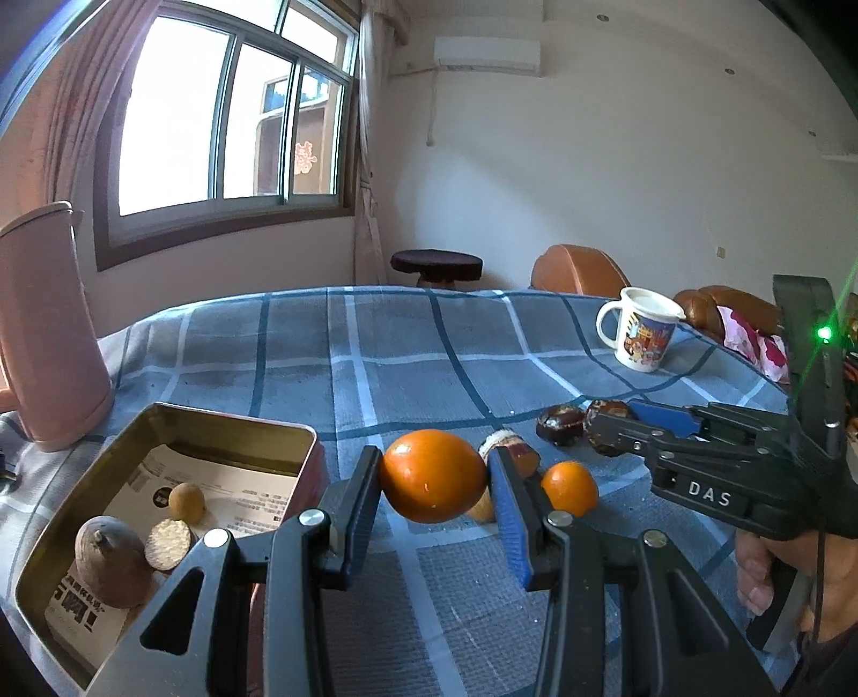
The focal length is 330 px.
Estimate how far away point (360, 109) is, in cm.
171.7
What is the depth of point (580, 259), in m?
1.316
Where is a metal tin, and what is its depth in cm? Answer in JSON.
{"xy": [236, 441], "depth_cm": 19.4}
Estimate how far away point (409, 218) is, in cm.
243.4
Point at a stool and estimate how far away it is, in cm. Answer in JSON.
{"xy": [439, 267], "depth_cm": 203.2}
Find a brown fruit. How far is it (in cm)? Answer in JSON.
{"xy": [186, 502], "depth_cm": 14.4}
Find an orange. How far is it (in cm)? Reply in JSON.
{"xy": [433, 475], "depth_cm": 10.3}
